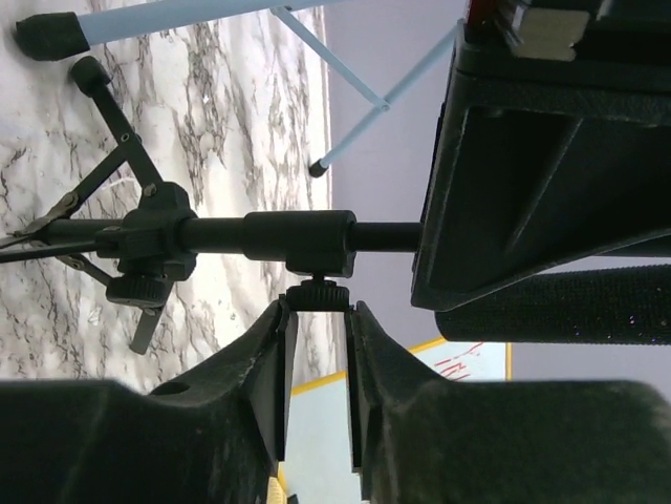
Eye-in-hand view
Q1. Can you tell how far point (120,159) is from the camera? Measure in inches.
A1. 7.0 in.

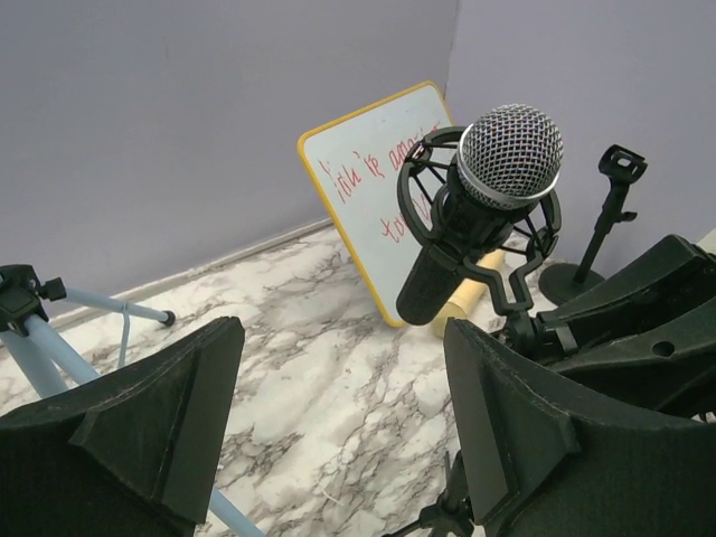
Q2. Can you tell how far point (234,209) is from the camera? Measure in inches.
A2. 28.0 in.

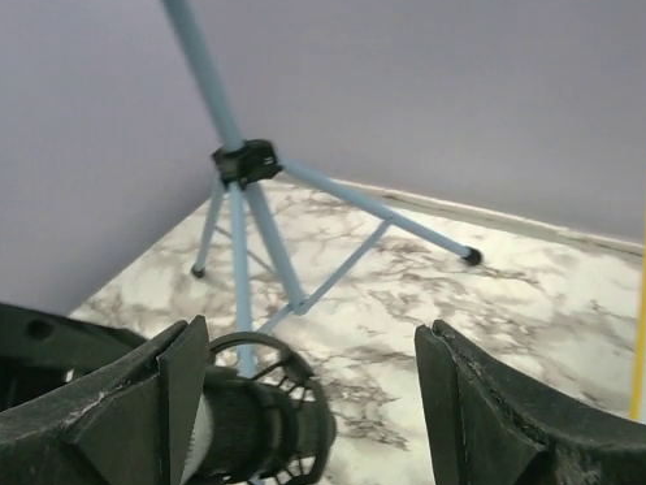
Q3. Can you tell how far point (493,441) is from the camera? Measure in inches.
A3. 3.2 in.

